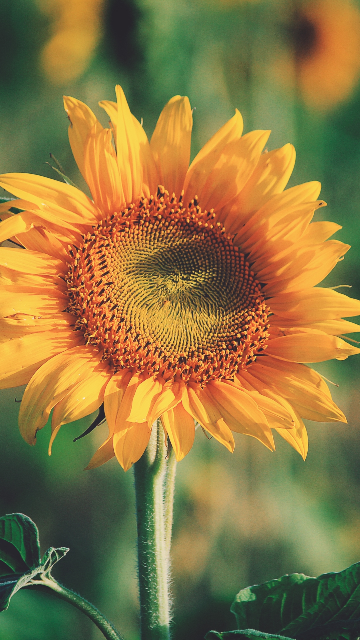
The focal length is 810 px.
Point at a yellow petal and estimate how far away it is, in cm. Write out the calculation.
Position in the image: (127, 150)
Edges: (118, 84), (132, 201)
Size in the image = sqrt((132 - 118)^2 + (201 - 84)^2) = 118 px
True size ≈ 6.5 cm
Depth = focal length * true size / size in the image = 810 * 6.5 / 118 = 44.6 cm
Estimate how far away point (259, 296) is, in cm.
46.8
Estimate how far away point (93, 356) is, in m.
0.439
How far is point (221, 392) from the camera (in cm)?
43.6
